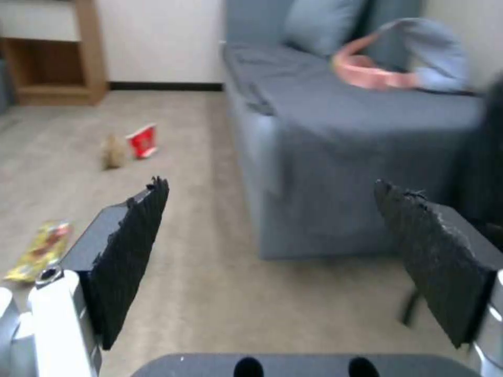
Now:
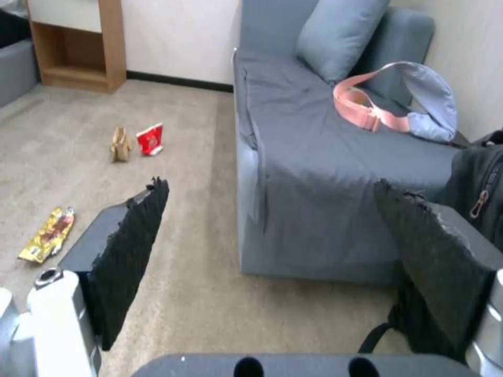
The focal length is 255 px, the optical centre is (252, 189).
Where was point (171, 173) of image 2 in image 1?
[169, 172]
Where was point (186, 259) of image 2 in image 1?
[198, 255]
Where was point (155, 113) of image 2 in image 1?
[144, 118]
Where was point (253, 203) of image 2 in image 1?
[274, 173]
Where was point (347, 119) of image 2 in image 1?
[352, 83]
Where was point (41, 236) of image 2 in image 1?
[31, 254]
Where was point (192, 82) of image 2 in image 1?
[178, 86]
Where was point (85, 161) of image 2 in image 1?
[74, 172]
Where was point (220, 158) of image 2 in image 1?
[219, 152]
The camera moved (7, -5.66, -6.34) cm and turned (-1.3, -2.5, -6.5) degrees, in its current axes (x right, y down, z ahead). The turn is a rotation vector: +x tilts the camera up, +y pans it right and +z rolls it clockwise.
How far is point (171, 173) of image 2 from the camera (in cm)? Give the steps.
Match in image 1: (169, 172)
Lens distortion: small
Corrected for the turn = (169, 172) rotated by (1.3, 2.5, 6.5) degrees = (184, 158)
Disparity in y = 158 - 173 = -15 px
Pixels from centre = 158 - 189 = -31 px
Depth = (focal length * move down - pixels from centre * move ahead) / disparity = (255 * (-5.66) - (-31) * (-6.34)) / (-15) = (-1443.3 - 196.54) / (-15) = -1639.84 / (-15) = 109.3 cm
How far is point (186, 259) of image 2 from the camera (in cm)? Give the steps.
Match in image 1: (198, 255)
Lens distortion: small, but non-square pixels can throw off triangulation
Depth by eye ≈ 78.3 cm
